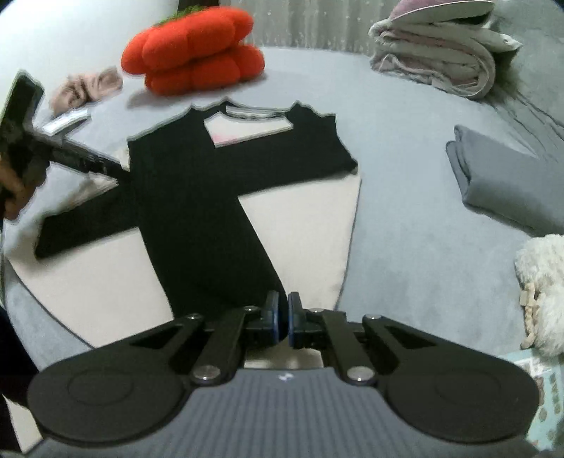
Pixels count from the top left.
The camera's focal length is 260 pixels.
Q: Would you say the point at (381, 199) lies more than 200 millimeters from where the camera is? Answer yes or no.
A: yes
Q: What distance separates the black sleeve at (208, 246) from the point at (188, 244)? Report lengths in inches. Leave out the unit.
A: 0.8
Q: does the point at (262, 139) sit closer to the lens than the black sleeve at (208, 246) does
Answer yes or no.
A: no
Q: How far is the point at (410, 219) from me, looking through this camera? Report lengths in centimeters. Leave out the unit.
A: 25.2
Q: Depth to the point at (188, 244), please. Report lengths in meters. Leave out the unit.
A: 0.216
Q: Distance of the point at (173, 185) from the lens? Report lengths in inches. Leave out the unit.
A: 10.8
